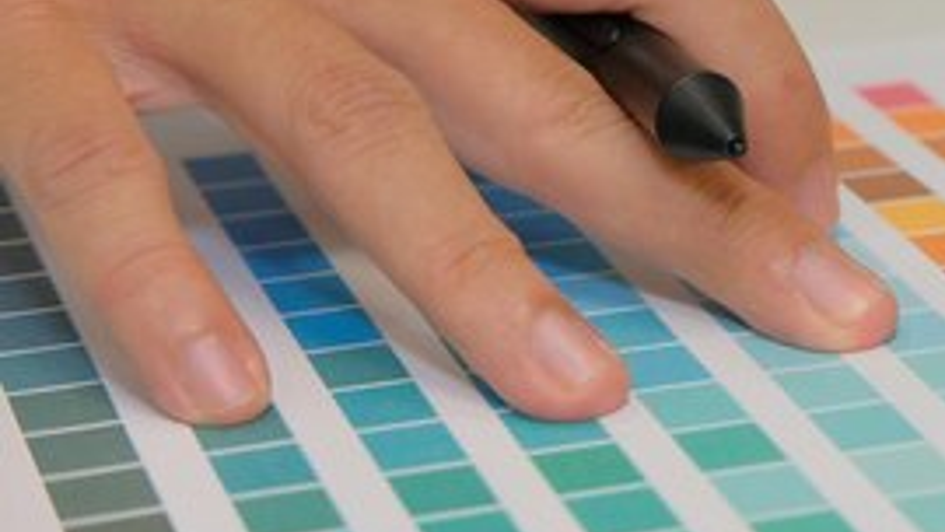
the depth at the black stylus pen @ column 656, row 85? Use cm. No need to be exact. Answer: roughly 80 cm
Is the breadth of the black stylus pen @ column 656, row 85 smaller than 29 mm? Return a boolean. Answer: true
